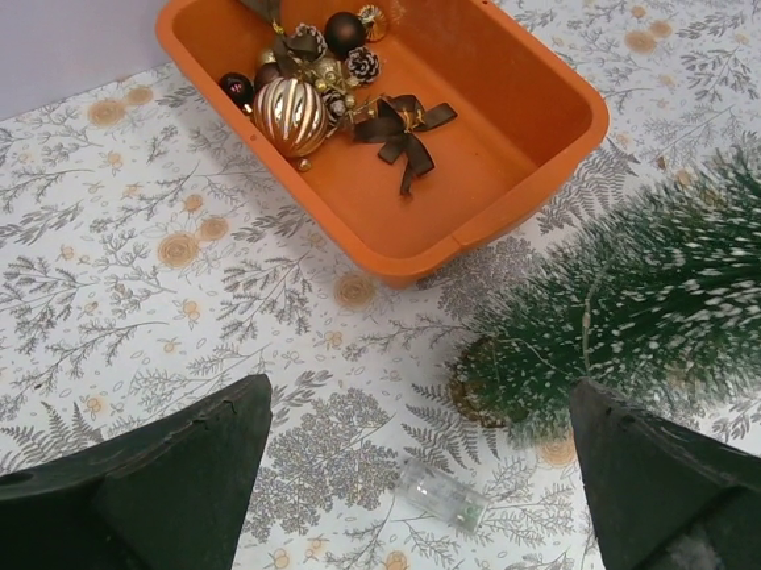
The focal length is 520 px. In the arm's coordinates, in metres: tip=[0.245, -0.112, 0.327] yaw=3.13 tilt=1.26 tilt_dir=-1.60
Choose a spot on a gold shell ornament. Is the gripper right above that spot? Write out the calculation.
Gold shell ornament: pixel (291, 115)
Spot straight below the gripper: (401, 485)
Gap right in the picture ≈ -0.113 m
Gap up in the picture ≈ 0.330 m
Picture right, in the arm's axes = (cos(yaw), sin(yaw)) = (cos(3.13), sin(3.13)) = (-1.000, 0.012)
Picture up, in the arm's axes = (-sin(yaw), cos(yaw)) = (-0.012, -1.000)
Move = gap right * picture right + gap up * picture up = -0.113 * (-1.000, 0.012) + 0.330 * (-0.012, -1.000) = (0.109, -0.331) m
New position = tip + move = (0.245, -0.112) + (0.109, -0.331) = (0.354, -0.443) m
Distance to move = sqrt(0.109^2 + (-0.331)^2) = 0.348 m
Lined up (within 0.02 m)? 0.348 >= 0.02, so no
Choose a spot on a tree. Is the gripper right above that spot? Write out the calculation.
Tree: pixel (698, 279)
Spot straight below the gripper: (401, 485)
Gap right in the picture ≈ 0.110 m
Gap up in the picture ≈ 0.052 m
Picture right, in the arm's axes = (cos(yaw), sin(yaw)) = (cos(3.13), sin(3.13)) = (-1.000, 0.012)
Picture up, in the arm's axes = (-sin(yaw), cos(yaw)) = (-0.012, -1.000)
Move = gap right * picture right + gap up * picture up = 0.110 * (-1.000, 0.012) + 0.052 * (-0.012, -1.000) = (-0.111, -0.051) m
New position = tip + move = (0.245, -0.112) + (-0.111, -0.051) = (0.134, -0.163) m
Distance to move = sqrt((-0.111)^2 + (-0.051)^2) = 0.122 m
Lined up (within 0.02 m)? 0.122 >= 0.02, so no
